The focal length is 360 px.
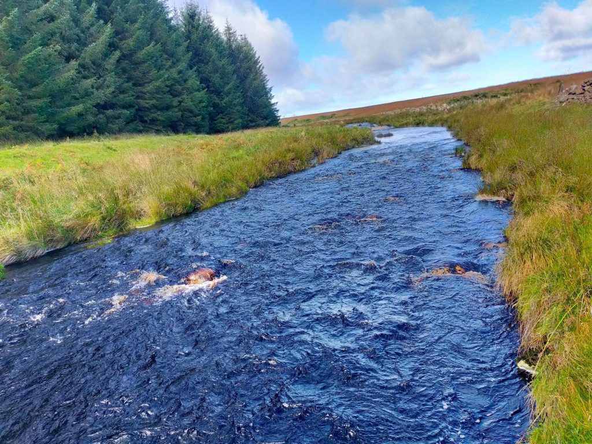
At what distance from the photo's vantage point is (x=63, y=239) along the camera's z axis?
9.91 m

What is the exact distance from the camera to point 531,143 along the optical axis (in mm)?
11086

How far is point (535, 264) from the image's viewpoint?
480 centimetres

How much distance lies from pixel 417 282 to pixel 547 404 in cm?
298

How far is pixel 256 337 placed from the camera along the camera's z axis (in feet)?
16.2

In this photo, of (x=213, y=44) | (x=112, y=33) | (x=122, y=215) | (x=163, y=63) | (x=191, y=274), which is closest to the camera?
(x=191, y=274)

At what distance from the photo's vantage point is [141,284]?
6.92 meters

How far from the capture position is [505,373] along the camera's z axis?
384cm

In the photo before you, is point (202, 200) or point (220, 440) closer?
point (220, 440)

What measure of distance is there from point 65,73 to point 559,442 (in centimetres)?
3227

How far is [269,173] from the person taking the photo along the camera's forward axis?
665 inches

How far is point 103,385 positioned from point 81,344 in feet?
3.88

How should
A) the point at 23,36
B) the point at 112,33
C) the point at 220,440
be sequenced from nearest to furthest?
the point at 220,440 < the point at 23,36 < the point at 112,33

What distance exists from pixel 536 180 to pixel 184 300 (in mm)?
8102

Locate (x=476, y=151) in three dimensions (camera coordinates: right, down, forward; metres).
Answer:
(7.39, -2.90, 14.58)

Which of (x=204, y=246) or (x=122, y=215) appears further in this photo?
(x=122, y=215)

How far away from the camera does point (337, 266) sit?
6906 millimetres

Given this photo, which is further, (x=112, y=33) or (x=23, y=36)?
(x=112, y=33)

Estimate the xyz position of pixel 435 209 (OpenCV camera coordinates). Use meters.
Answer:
(3.76, -0.34, 9.63)

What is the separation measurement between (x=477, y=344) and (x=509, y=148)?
9.74 meters

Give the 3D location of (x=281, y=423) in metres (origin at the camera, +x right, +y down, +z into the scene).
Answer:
(-0.15, 2.00, 3.54)

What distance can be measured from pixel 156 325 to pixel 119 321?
0.69 meters

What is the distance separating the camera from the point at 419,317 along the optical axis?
498 centimetres
